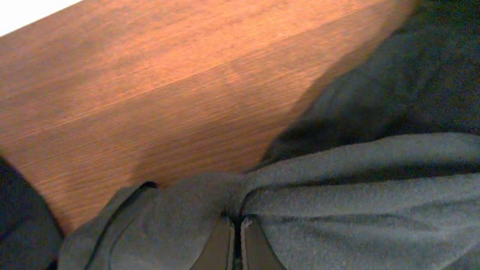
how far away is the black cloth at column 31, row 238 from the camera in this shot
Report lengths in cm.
~23.5 cm

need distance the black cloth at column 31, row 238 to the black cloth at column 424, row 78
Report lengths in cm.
~39.3 cm

